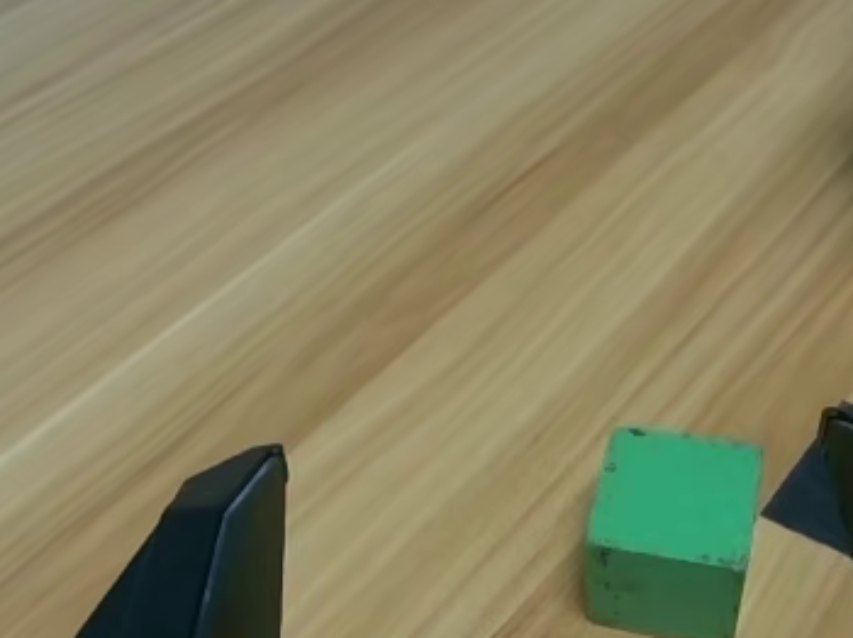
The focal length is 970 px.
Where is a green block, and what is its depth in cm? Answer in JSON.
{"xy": [668, 544], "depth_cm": 23.2}
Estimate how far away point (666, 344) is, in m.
0.332
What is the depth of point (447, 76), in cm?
47.0
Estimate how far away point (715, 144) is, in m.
0.406
